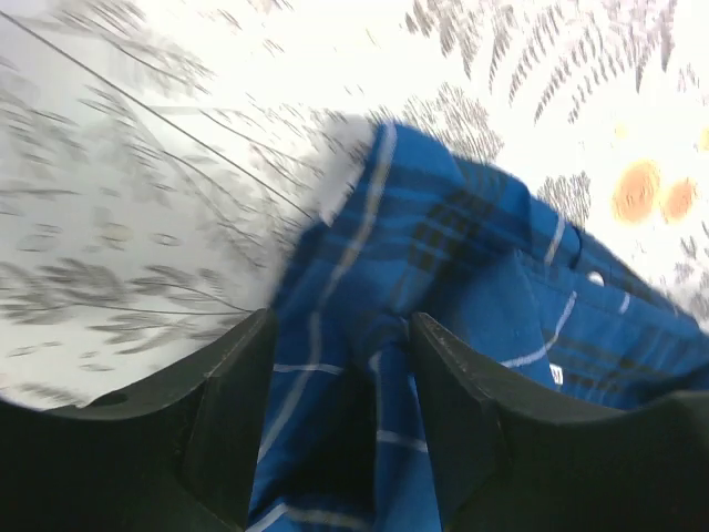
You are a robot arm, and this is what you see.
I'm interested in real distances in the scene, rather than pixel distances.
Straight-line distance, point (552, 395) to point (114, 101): 147 millimetres.
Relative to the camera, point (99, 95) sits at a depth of 135 millimetres.
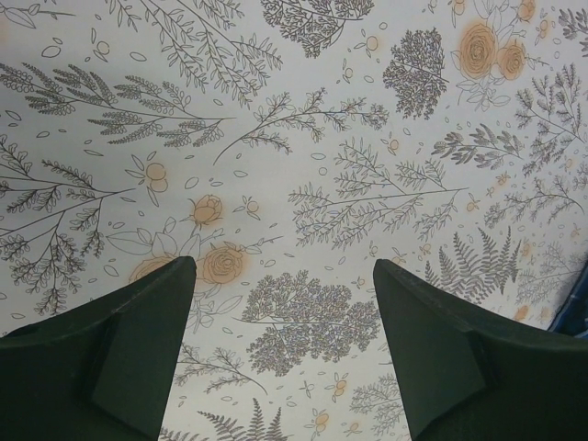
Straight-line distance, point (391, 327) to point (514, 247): 303 millimetres.
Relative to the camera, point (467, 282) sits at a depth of 347 millimetres.
